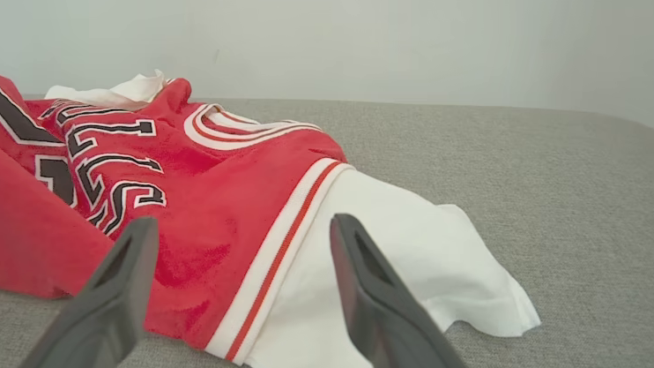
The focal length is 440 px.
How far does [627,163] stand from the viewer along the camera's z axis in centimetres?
39.0

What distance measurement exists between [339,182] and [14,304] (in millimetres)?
179

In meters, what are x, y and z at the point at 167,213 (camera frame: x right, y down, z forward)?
(-0.090, 0.016, 0.234)

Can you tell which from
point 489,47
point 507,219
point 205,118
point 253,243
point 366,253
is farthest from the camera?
point 489,47

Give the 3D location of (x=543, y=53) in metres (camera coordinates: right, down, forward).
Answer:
(0.290, -0.176, 0.646)

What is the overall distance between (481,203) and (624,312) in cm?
10.0

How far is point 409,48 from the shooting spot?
636 mm

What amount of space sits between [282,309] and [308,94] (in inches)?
19.79

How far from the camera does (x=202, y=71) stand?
638 millimetres

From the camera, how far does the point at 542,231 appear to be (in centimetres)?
28.7

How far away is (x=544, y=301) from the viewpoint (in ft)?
0.774

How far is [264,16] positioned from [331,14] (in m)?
0.091

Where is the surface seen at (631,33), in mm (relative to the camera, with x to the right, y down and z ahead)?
(397, -197, 638)

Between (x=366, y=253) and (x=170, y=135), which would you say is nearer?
(x=366, y=253)

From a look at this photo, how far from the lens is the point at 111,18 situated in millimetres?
595

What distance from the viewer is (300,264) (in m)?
0.202

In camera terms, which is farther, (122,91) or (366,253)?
(122,91)

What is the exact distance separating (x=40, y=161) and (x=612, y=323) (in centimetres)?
33.1

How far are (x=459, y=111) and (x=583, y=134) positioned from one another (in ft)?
0.363

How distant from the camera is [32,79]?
632mm

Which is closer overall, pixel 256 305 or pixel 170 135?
pixel 256 305

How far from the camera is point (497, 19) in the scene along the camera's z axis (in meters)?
0.624

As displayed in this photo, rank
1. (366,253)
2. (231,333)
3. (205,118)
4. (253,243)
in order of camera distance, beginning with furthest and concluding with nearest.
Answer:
(205,118) > (253,243) > (231,333) > (366,253)
